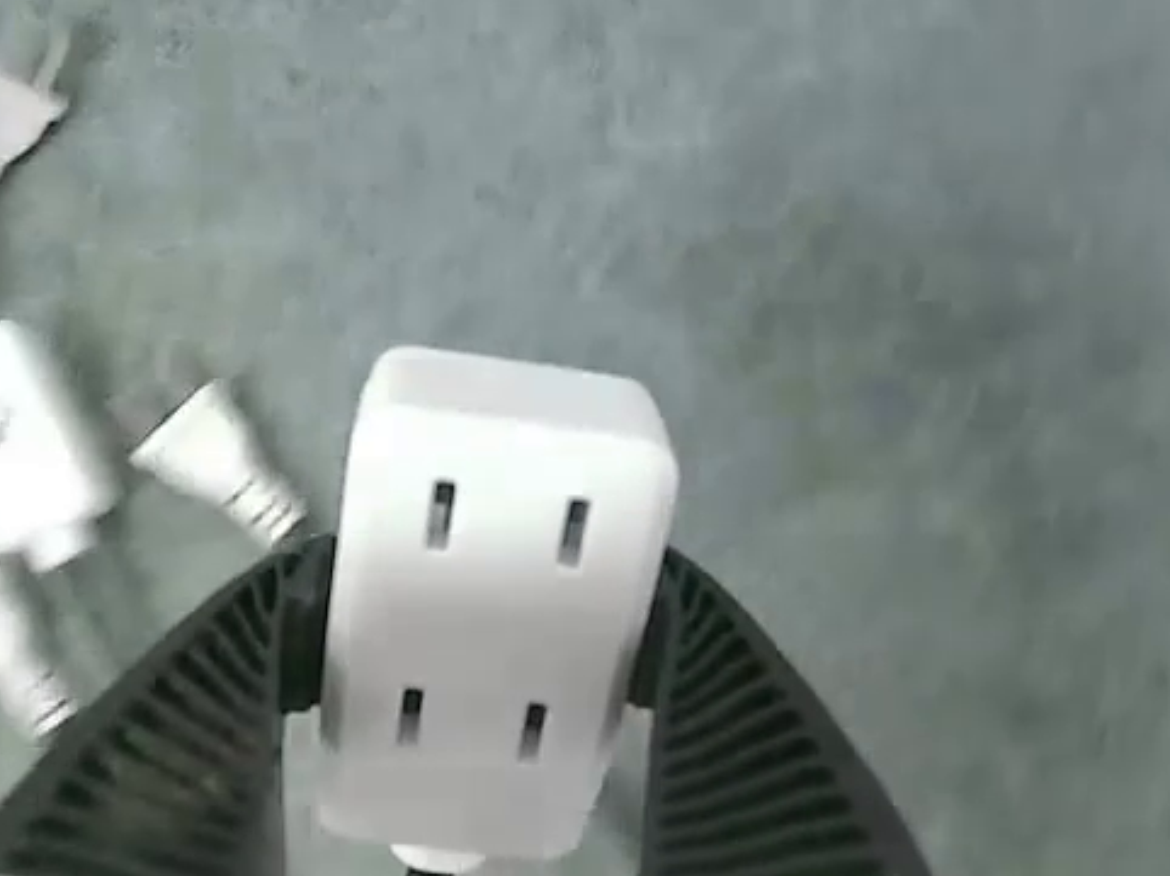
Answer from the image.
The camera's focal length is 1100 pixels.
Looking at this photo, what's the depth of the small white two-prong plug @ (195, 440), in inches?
10.4 in
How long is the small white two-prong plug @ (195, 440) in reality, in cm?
4.6 cm
